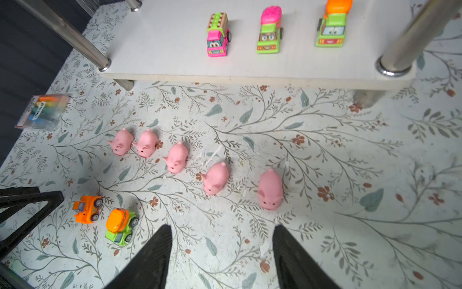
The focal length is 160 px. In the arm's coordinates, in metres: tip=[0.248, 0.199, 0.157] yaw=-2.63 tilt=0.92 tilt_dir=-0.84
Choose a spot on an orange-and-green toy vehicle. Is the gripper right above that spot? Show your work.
Orange-and-green toy vehicle: pixel (122, 220)
Spot straight below the gripper: (250, 224)
Gap right in the image ≈ -0.186 m
Gap up in the image ≈ 0.006 m
Image right, in the arm's axes = (cos(yaw), sin(yaw)) = (cos(-2.63), sin(-2.63)) = (-0.872, -0.490)
Image up, in the arm's axes = (-sin(yaw), cos(yaw)) = (0.490, -0.872)
Move = gap right × image right + gap up × image up = -0.186 × (-0.872, -0.490) + 0.006 × (0.490, -0.872) = (0.165, 0.086) m
Target = tip + move = (0.248, 0.199) + (0.165, 0.086) = (0.413, 0.285) m
Distance to move = √(0.165² + 0.086²) = 0.186 m
Lined up (within 0.02 m)? 0.186 ≥ 0.02, so no
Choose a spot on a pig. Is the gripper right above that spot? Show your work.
Pig: pixel (270, 186)
Spot straight below the gripper: (250, 224)
Gap right in the image ≈ 0.032 m
Gap up in the image ≈ 0.043 m
Image right, in the arm's axes = (cos(yaw), sin(yaw)) = (cos(-2.63), sin(-2.63)) = (-0.872, -0.490)
Image up, in the arm's axes = (-sin(yaw), cos(yaw)) = (0.490, -0.872)
Move = gap right × image right + gap up × image up = 0.032 × (-0.872, -0.490) + 0.043 × (0.490, -0.872) = (-0.007, -0.053) m
Target = tip + move = (0.248, 0.199) + (-0.007, -0.053) = (0.241, 0.146) m
Distance to move = √((-0.007)² + (-0.053)²) = 0.053 m
Lined up (within 0.02 m)? 0.053 ≥ 0.02, so no
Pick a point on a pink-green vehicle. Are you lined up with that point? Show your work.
Pink-green vehicle: pixel (219, 38)
Spot straight below the gripper: (250, 224)
Gap right in the image ≈ -0.015 m
Gap up in the image ≈ 0.222 m
Image right, in the arm's axes = (cos(yaw), sin(yaw)) = (cos(-2.63), sin(-2.63)) = (-0.872, -0.490)
Image up, in the arm's axes = (-sin(yaw), cos(yaw)) = (0.490, -0.872)
Move = gap right × image right + gap up × image up = -0.015 × (-0.872, -0.490) + 0.222 × (0.490, -0.872) = (0.122, -0.186) m
Target = tip + move = (0.248, 0.199) + (0.122, -0.186) = (0.370, 0.013) m
Distance to move = √(0.122² + (-0.186)²) = 0.222 m
Lined up (within 0.02 m)? 0.222 ≥ 0.02, so no
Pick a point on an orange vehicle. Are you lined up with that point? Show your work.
Orange vehicle: pixel (89, 206)
Spot straight below the gripper: (250, 224)
Gap right in the image ≈ -0.276 m
Gap up in the image ≈ 0.027 m
Image right, in the arm's axes = (cos(yaw), sin(yaw)) = (cos(-2.63), sin(-2.63)) = (-0.872, -0.490)
Image up, in the arm's axes = (-sin(yaw), cos(yaw)) = (0.490, -0.872)
Move = gap right × image right + gap up × image up = -0.276 × (-0.872, -0.490) + 0.027 × (0.490, -0.872) = (0.254, 0.112) m
Target = tip + move = (0.248, 0.199) + (0.254, 0.112) = (0.502, 0.311) m
Distance to move = √(0.254² + 0.112²) = 0.278 m
Lined up (within 0.02 m)? 0.278 ≥ 0.02, so no
